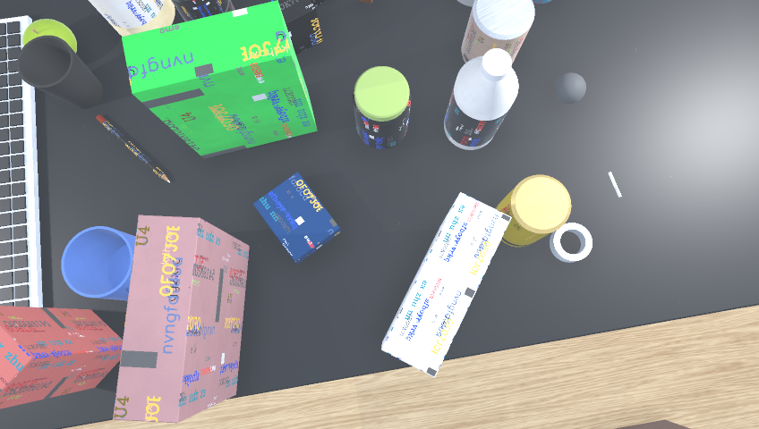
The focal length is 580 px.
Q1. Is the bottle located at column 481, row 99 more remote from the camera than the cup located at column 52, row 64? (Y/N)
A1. N

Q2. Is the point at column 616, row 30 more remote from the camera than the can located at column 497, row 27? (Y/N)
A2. Y

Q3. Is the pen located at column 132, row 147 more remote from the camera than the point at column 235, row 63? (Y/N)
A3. Y

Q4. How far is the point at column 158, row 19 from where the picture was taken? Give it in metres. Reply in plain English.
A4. Seen from the camera, the point at column 158, row 19 lies at a depth of 0.773 m.

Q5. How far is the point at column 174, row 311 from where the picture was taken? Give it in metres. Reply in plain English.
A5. The distance from the camera to the point at column 174, row 311 comes out to 0.529 m.

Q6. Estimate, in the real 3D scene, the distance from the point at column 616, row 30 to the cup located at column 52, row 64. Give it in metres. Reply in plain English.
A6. The distance separating the point at column 616, row 30 and the cup located at column 52, row 64 is roughly 0.749 m.

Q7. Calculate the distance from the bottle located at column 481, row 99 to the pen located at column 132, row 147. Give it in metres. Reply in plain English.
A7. Measured point to point, the bottle located at column 481, row 99 and the pen located at column 132, row 147 are 0.459 m apart.

